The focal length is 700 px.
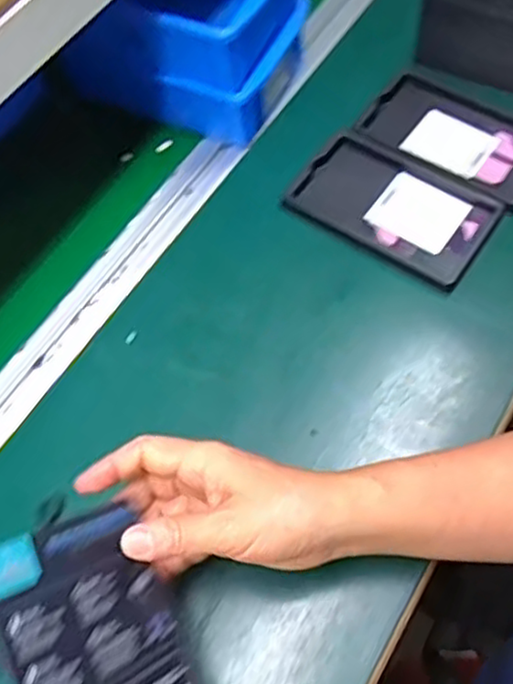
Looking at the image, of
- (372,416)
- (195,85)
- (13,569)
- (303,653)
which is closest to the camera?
(13,569)

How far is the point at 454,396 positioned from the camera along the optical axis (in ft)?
1.621

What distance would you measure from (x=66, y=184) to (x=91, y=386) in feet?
0.750

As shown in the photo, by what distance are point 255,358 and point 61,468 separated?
161 millimetres

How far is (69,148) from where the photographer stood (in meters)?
0.655

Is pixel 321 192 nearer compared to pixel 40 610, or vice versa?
pixel 40 610

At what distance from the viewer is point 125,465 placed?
40.1 centimetres

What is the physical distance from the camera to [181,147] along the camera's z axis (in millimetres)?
639

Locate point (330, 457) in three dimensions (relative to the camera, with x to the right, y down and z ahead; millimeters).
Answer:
(52, 81, 487)

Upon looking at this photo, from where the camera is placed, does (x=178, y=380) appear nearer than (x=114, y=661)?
No

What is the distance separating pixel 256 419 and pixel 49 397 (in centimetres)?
16.3

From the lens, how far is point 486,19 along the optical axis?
22.50 inches

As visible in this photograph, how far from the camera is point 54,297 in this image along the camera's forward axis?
70.3 cm

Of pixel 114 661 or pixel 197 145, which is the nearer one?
pixel 114 661

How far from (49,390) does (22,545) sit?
0.692 feet

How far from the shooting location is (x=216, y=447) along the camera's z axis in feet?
1.280

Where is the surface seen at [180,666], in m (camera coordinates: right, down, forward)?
(-0.041, 0.178, 0.389)

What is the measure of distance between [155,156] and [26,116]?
116mm

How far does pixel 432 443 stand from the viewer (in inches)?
18.94

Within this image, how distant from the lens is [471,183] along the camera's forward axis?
56.8 centimetres

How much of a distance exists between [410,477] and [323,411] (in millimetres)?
119

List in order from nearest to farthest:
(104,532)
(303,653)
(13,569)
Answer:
(13,569), (104,532), (303,653)

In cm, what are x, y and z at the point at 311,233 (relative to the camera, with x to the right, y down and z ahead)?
(4.6, -8.9, 57.4)
